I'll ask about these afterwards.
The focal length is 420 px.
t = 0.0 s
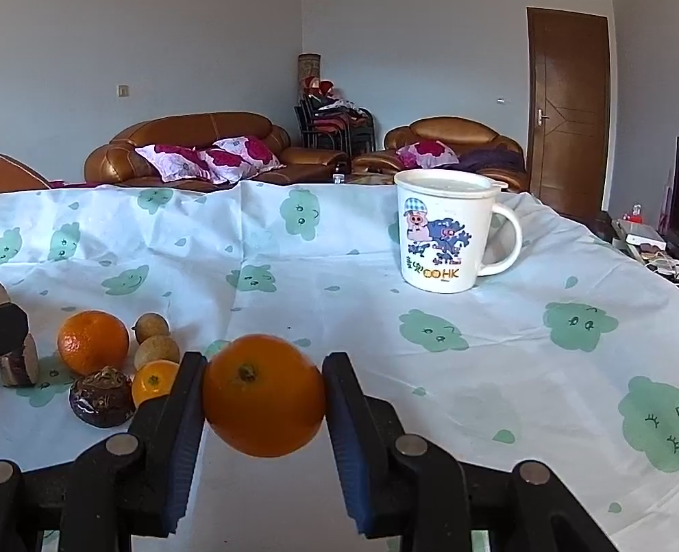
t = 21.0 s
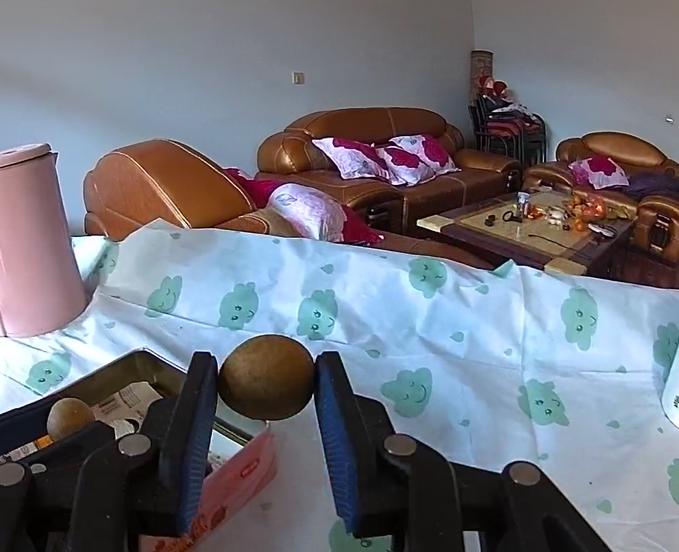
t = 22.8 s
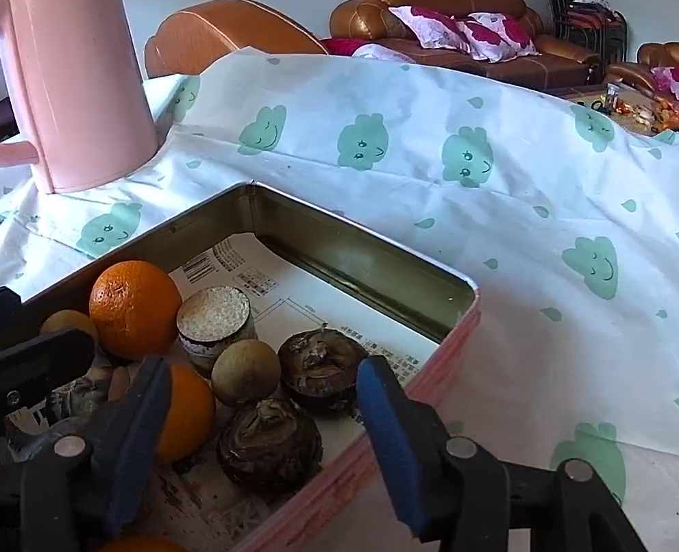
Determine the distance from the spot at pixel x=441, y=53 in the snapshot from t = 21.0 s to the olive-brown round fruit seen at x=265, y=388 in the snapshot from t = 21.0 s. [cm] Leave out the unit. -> 440.7
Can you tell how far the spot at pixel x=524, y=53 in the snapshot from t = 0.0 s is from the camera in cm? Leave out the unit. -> 352.7
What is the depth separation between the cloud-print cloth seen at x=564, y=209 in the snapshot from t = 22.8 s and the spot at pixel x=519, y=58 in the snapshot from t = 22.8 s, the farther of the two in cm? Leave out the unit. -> 201.9
